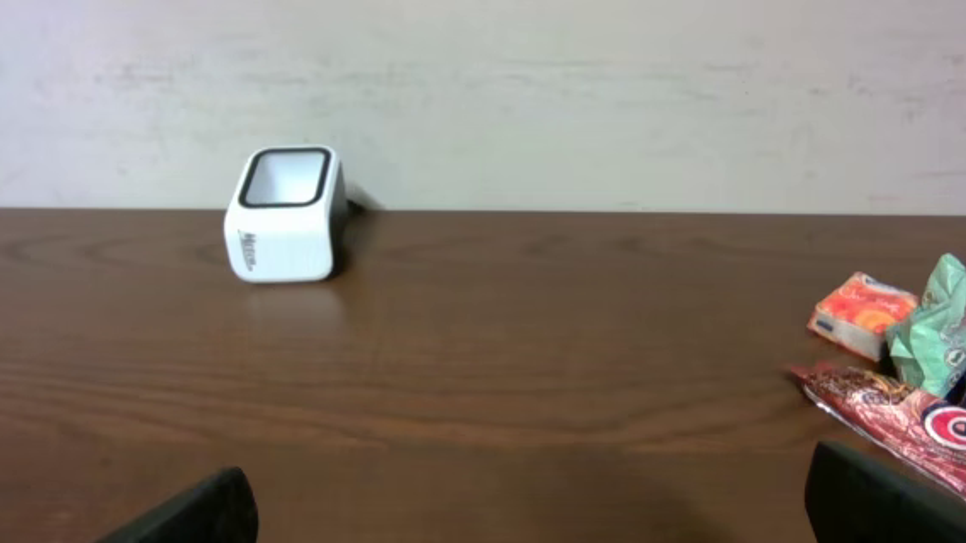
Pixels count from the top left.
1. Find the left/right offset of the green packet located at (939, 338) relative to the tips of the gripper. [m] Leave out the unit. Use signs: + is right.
0.259
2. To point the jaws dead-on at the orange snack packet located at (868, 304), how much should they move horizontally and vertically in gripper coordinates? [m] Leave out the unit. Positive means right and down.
(0.254, 0.094)
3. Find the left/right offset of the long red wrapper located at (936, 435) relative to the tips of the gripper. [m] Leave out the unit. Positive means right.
0.233
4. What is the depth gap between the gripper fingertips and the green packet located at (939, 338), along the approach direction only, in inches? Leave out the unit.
8.9
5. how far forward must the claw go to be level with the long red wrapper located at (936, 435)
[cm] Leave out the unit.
17.4
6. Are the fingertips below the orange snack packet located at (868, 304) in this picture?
yes
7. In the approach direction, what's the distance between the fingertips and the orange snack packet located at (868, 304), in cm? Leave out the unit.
28.9
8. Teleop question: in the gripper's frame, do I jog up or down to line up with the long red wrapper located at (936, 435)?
down
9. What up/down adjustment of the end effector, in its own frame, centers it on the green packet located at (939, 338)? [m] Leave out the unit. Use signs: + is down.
0.087
